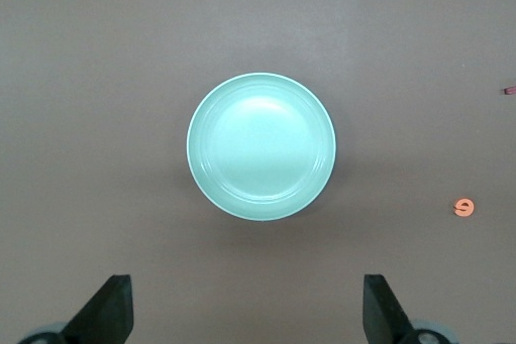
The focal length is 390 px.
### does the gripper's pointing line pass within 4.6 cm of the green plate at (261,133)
yep

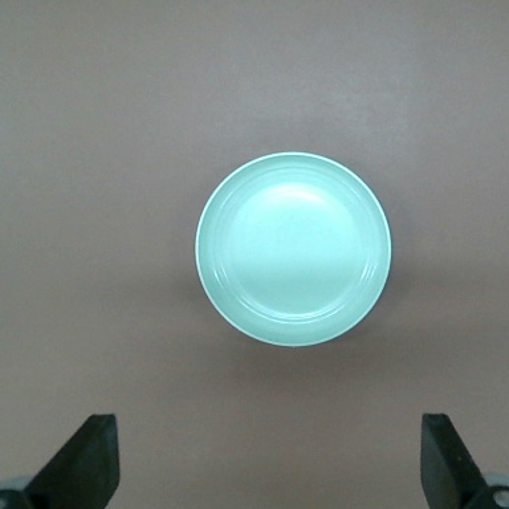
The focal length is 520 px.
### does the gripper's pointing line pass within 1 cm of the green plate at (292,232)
nope

